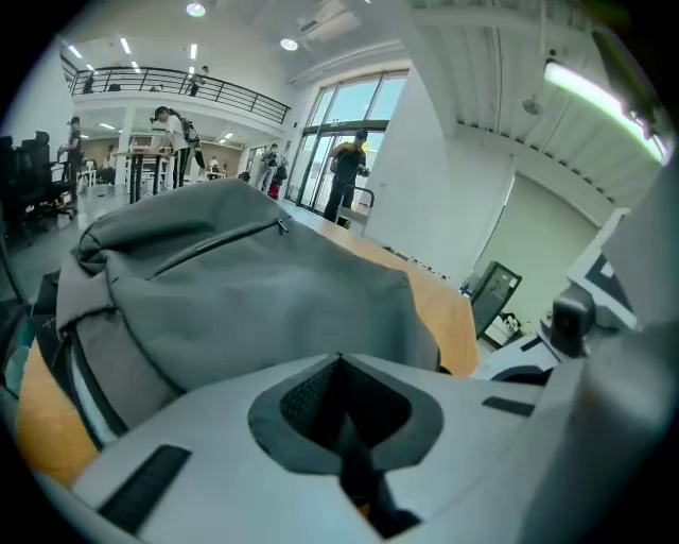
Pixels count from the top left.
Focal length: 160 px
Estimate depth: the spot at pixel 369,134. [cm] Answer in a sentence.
Looking through the camera, the spot at pixel 369,134 is about 295.6cm away.
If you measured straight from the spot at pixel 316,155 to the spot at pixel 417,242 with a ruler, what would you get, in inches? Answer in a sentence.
The direct distance between the spot at pixel 316,155 and the spot at pixel 417,242 works out to 153.7in.
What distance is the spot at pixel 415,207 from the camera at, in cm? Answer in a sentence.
The estimated depth of the spot at pixel 415,207 from the camera is 241.5cm.
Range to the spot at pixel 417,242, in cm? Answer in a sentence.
The spot at pixel 417,242 is at a depth of 248.8cm.
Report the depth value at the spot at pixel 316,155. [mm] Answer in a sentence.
In camera coordinates, the spot at pixel 316,155 has a depth of 4085mm.
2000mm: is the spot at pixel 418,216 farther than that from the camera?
Yes.
